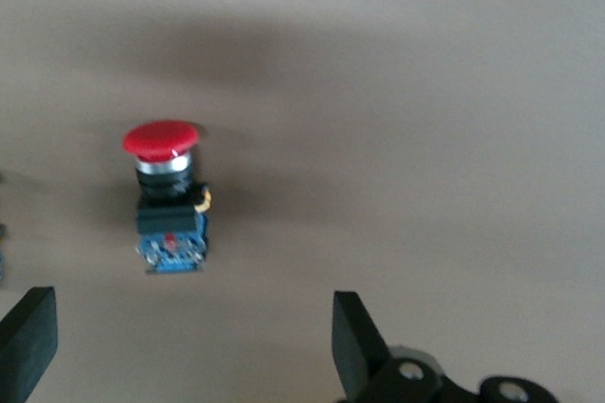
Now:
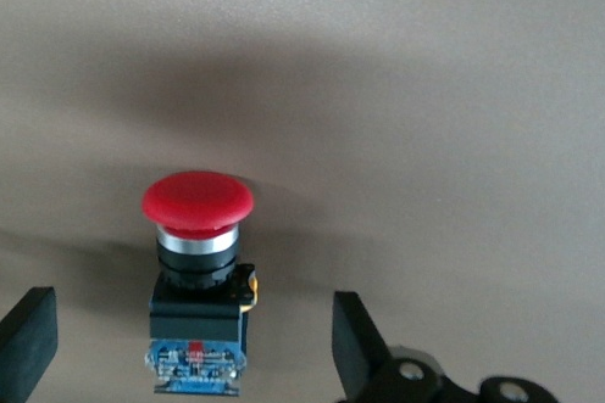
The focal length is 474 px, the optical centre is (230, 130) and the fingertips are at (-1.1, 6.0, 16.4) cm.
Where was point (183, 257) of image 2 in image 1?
[153, 176]
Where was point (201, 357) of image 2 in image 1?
[174, 244]
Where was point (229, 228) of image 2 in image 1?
[182, 153]
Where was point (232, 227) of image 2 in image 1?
[184, 152]
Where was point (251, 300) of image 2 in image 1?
[203, 202]
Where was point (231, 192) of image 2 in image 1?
[183, 129]
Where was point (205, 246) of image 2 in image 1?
[167, 167]
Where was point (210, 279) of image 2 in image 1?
[173, 190]
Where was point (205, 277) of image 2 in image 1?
[170, 189]
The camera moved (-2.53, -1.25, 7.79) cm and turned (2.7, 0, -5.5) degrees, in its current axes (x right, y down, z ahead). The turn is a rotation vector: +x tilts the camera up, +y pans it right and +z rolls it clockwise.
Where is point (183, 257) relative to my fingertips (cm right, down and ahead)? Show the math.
Same point in image 1: (153, 176)
Lens distortion: small
Without the rotation = (153, 176) rotated by (-2.7, 0, 5.5) degrees = (147, 191)
Shift in y = 191 - 257 = -66 px
Pixels from centre = 191 - 130 = 61 px
Depth = (focal length * move down - pixels from centre * move ahead) / shift = (474 * (-1.25) - 61 * 7.79) / (-66) = (-592.5 - 475.19) / (-66) = -1067.69 / (-66) = 16.2 cm
Right of the camera = (x - centre x) * depth / focal length = (183 - 230) * 16.2 / 474 = -1.6 cm
Down from the camera = (y - centre y) * depth / focal length = (257 - 130) * 16.2 / 474 = 4.3 cm
From the fingertips = (right, down, depth) - fingertips = (-1.6, 4.3, 16.2) - (-1.1, 6.0, 16.4) = (-0.5, -1.7, -0.2) cm
Between the fingers? maybe
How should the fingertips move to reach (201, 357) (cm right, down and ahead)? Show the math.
Same point in image 1: (174, 244)
Lens distortion: small
Without the rotation = (174, 244) rotated by (-2.7, 0, 5.5) degrees = (161, 262)
Shift in y = 262 - 357 = -95 px
Pixels from centre = 262 - 130 = 132 px
Depth = (focal length * move down - pixels from centre * move ahead) / shift = (474 * (-1.25) - 132 * 7.79) / (-95) = (-592.5 - 1028.28) / (-95) = -1620.78 / (-95) = 17.1 cm
Right of the camera = (x - centre x) * depth / focal length = (201 - 230) * 17.1 / 474 = -1.0 cm
Down from the camera = (y - centre y) * depth / focal length = (357 - 130) * 17.1 / 474 = 8.2 cm
From the fingertips = (right, down, depth) - fingertips = (-1.0, 8.2, 17.1) - (-1.1, 6.0, 16.4) = (0.1, 2.2, 0.7) cm
Between the fingers? no
